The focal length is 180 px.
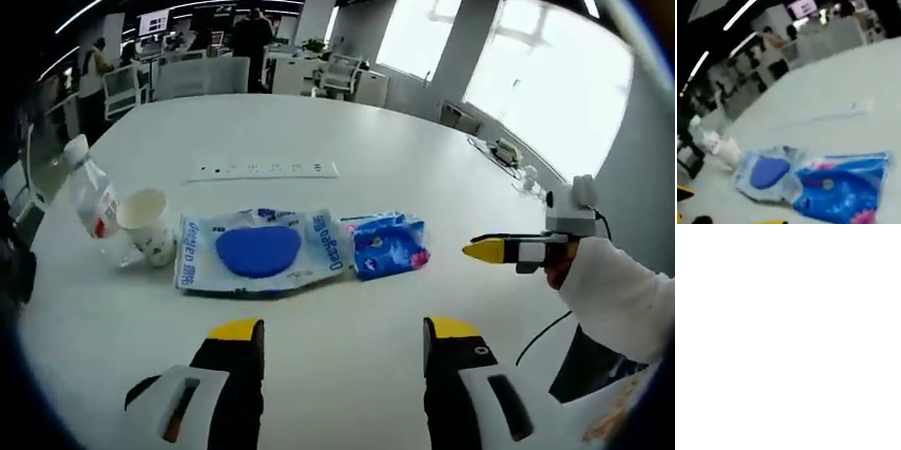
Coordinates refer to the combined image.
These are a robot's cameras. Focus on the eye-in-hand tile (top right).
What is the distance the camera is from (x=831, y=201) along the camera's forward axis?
0.671ft

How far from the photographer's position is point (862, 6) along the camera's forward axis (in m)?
2.603

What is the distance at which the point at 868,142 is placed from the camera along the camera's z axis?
0.267 metres

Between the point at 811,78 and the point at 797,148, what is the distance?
1.494 feet

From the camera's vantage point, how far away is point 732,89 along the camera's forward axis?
16.298ft

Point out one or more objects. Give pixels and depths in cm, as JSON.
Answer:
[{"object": "tissue pack", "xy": [845, 184], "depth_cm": 20.7}, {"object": "white packet", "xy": [766, 173], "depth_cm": 34.3}]

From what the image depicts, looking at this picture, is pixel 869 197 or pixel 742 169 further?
pixel 742 169

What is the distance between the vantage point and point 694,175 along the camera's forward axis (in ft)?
2.217

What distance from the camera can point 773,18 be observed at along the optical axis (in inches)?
164.48

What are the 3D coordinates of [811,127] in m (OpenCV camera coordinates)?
(0.050, 0.036, 0.414)

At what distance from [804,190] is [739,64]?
4943 mm

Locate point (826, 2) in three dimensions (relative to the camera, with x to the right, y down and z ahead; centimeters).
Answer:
(54.2, -216.0, 310.9)

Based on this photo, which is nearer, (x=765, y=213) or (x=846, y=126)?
(x=765, y=213)

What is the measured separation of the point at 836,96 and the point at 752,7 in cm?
468.8

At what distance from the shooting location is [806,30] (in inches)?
136.15

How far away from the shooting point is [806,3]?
3.209 metres

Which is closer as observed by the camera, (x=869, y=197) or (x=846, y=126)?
(x=869, y=197)

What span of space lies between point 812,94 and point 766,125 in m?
0.179
